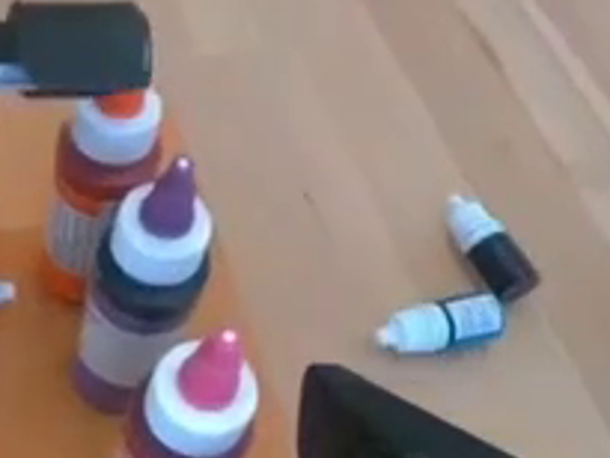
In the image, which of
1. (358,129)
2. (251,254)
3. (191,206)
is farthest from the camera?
(358,129)

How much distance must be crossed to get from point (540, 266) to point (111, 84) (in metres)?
0.257

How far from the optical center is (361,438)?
9.2 centimetres

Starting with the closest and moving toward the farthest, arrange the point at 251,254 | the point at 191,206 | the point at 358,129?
the point at 191,206 < the point at 251,254 < the point at 358,129

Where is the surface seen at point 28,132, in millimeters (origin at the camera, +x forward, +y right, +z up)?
(402, -117, 42)

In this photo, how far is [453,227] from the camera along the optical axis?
1.394 feet

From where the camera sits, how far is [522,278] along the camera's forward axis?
0.408 metres

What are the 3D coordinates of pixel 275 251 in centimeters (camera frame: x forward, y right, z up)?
(40.3, -1.3, -0.9)

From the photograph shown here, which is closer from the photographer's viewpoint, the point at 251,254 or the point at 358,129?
the point at 251,254

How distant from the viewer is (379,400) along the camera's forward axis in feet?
0.316

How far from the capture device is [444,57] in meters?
0.499

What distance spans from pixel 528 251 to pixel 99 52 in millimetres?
260

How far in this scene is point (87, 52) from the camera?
0.733 feet

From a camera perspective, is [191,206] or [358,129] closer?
[191,206]

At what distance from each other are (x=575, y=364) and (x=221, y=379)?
21.1cm

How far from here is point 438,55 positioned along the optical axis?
1.639 feet

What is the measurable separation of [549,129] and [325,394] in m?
0.406

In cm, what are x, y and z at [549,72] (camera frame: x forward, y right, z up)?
(51.2, 11.2, 7.5)

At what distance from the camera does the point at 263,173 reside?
42.5 cm

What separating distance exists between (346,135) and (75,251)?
16.3 centimetres

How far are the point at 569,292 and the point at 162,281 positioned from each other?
212mm

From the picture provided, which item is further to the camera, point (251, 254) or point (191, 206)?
point (251, 254)

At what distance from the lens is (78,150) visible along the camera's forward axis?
301mm
